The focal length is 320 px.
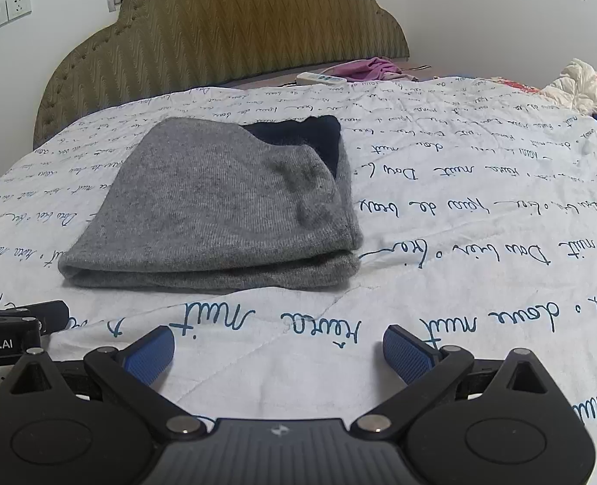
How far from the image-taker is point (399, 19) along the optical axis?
1737 mm

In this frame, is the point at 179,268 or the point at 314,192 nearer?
the point at 179,268

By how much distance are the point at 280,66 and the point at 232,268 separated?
1355mm

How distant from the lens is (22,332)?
0.364 feet

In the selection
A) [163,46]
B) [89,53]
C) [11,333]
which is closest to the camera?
[11,333]

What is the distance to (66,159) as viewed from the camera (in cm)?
46.2

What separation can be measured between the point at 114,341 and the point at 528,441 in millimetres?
187

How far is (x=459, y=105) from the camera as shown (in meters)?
0.530

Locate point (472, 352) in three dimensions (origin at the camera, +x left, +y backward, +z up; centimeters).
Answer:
(-8.9, -13.9, -5.4)

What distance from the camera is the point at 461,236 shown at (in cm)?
21.4

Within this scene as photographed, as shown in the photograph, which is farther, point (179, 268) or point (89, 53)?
point (89, 53)

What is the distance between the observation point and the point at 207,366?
142mm

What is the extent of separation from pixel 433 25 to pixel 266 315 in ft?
7.549

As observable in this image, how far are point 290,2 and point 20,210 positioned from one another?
136.5 cm

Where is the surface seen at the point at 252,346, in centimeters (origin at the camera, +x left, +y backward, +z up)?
(2.2, -15.1, -5.0)

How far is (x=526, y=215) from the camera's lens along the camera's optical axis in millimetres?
231

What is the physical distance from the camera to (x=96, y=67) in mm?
776

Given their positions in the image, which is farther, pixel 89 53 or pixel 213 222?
pixel 89 53

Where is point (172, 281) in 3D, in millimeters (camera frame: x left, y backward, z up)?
(76, -184, -23)

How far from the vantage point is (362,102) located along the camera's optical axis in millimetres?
537

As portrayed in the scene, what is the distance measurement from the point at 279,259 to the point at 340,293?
3.9 cm

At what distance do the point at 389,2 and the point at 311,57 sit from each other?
2.915 feet

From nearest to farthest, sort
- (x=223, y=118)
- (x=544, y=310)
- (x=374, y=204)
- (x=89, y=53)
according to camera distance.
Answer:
(x=544, y=310) < (x=374, y=204) < (x=223, y=118) < (x=89, y=53)
